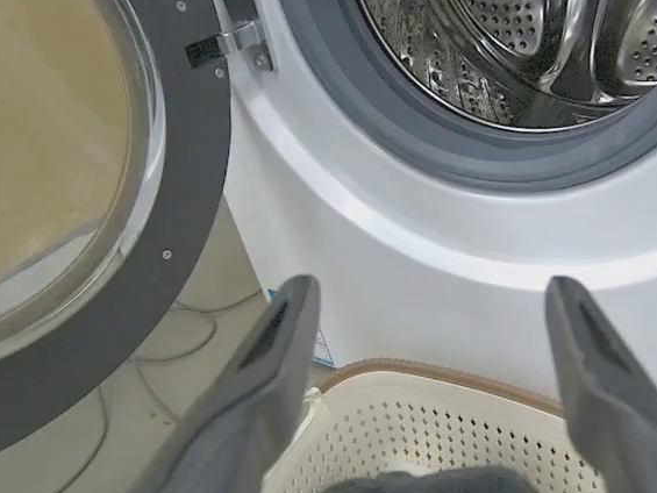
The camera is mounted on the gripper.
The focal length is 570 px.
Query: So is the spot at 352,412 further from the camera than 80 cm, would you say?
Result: Nope.
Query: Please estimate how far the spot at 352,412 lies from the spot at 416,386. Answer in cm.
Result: Roughly 7.0 cm.
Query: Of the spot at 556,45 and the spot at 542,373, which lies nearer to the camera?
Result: The spot at 542,373.
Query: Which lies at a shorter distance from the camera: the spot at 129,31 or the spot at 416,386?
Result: The spot at 129,31.
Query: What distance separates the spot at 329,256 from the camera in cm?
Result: Roughly 58.5 cm.
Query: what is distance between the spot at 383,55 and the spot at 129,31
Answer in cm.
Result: Roughly 20.8 cm.
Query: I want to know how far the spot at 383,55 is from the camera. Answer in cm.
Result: Roughly 51.4 cm.
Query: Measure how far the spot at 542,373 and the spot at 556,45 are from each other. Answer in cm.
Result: Roughly 44.4 cm.
